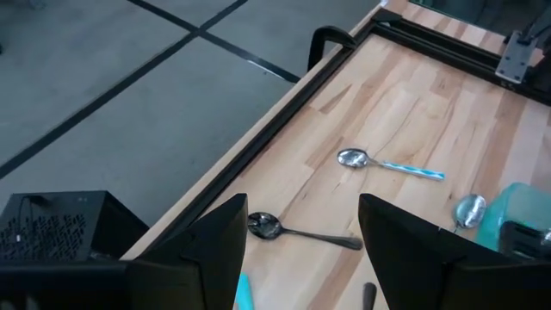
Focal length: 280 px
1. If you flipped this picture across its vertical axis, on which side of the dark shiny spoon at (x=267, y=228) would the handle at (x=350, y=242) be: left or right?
left
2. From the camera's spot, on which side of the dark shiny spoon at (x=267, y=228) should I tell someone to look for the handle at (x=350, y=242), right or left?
right
